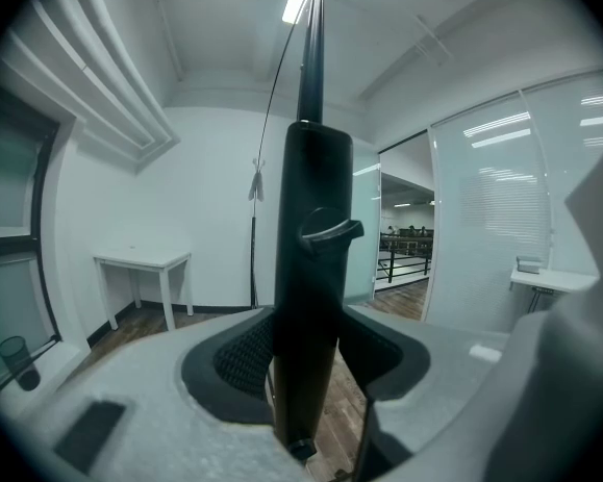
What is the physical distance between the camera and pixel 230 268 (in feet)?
5.669

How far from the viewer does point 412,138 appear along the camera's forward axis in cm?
159.8

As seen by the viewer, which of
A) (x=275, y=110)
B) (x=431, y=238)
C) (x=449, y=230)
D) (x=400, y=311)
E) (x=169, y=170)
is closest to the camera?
(x=449, y=230)

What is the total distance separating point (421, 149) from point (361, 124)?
1.736 metres

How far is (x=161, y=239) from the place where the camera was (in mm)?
1470

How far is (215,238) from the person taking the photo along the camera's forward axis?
1.650 metres

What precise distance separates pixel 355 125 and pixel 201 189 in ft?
8.199

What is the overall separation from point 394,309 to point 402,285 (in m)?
1.101

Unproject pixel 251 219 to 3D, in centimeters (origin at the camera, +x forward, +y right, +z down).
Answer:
(174.2, -57.2, -24.7)

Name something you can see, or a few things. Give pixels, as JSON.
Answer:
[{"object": "black post", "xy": [311, 282]}]

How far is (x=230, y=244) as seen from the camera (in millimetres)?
1706

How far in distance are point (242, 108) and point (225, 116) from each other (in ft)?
0.824

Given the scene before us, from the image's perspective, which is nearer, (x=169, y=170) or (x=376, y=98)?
(x=169, y=170)

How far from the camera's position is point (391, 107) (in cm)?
173.8

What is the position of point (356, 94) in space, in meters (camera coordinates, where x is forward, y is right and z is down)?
(1.981, 0.937, -2.521)

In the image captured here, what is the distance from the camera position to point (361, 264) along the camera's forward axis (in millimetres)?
2170

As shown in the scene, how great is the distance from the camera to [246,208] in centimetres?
171.4
